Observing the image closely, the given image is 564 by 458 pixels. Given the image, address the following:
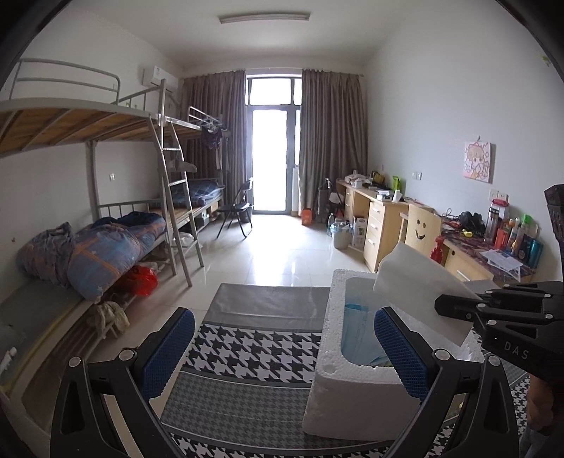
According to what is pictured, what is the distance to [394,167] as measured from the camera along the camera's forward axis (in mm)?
2448

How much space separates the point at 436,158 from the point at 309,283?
1722 millimetres

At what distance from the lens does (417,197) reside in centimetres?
197.1

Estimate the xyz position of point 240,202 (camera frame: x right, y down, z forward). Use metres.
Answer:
(-0.644, -0.639, 3.178)

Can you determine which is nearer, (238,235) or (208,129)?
(208,129)

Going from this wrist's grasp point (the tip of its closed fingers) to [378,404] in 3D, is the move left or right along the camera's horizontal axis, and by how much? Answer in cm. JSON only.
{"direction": "right", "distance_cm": 8.4}

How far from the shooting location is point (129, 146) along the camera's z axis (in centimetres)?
208.9

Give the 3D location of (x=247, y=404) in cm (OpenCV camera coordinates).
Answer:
(-5.2, 22.5, 24.5)

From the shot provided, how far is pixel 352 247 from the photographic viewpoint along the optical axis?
2650mm

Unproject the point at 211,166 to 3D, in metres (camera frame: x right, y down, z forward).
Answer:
(-1.255, -1.377, 3.456)

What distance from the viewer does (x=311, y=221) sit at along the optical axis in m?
3.537

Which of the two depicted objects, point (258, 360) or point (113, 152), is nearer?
point (258, 360)

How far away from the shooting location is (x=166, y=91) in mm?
2513

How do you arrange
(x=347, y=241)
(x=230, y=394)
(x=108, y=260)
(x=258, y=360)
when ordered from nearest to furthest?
(x=230, y=394), (x=258, y=360), (x=108, y=260), (x=347, y=241)

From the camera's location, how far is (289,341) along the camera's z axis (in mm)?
370

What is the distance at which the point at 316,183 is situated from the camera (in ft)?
11.720

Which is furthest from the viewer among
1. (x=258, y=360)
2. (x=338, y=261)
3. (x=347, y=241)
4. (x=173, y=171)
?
(x=347, y=241)

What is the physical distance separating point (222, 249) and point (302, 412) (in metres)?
2.411

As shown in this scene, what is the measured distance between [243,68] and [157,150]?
9.161 ft

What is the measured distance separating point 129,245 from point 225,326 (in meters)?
1.016

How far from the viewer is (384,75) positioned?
7.149 feet

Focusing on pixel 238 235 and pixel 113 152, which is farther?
pixel 238 235

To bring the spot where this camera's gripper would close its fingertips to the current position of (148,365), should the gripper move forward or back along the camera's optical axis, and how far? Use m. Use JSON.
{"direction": "back", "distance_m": 0.071}

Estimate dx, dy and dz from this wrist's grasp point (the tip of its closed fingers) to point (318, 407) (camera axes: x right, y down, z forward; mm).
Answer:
(33, 117, 30)

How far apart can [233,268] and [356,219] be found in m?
1.544

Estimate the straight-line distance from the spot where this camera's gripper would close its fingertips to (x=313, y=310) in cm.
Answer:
34.8

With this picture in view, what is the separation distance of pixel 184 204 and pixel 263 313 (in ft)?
8.477
